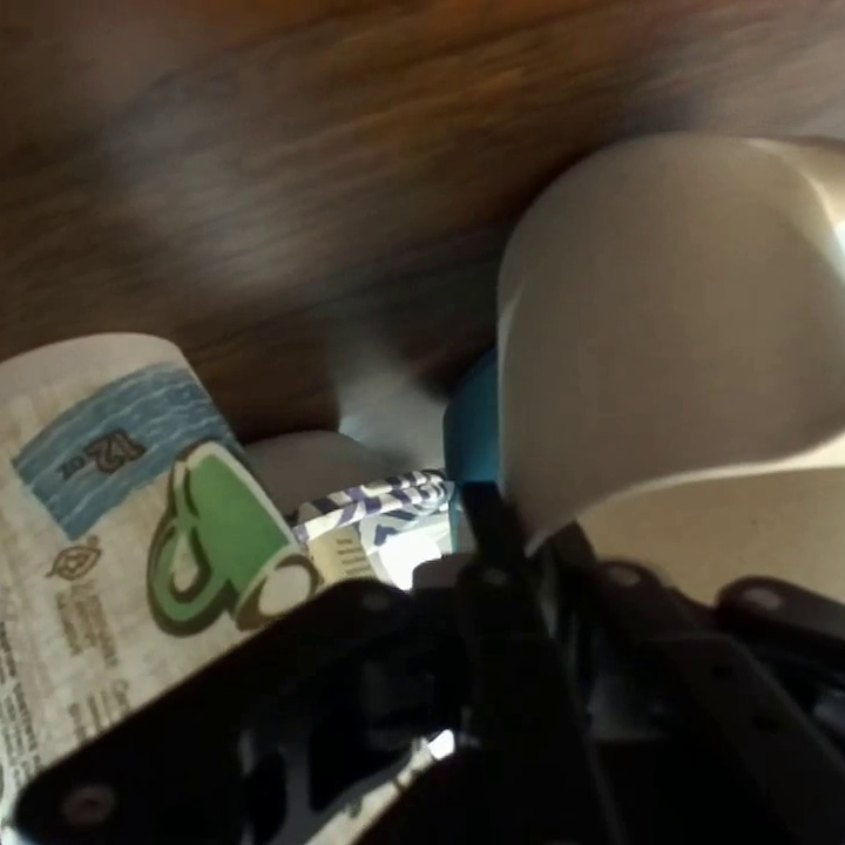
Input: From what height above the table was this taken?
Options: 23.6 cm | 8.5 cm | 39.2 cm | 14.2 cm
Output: 8.5 cm
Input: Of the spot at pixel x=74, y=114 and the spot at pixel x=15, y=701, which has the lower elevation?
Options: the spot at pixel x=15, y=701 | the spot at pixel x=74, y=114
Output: the spot at pixel x=74, y=114
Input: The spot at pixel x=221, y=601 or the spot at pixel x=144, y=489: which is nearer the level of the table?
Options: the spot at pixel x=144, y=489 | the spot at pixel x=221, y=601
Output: the spot at pixel x=144, y=489
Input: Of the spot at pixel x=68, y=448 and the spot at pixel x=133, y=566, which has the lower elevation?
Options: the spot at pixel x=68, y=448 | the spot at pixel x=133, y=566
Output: the spot at pixel x=68, y=448
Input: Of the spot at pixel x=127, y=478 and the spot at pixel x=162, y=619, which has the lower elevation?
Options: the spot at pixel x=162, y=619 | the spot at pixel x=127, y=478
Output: the spot at pixel x=127, y=478
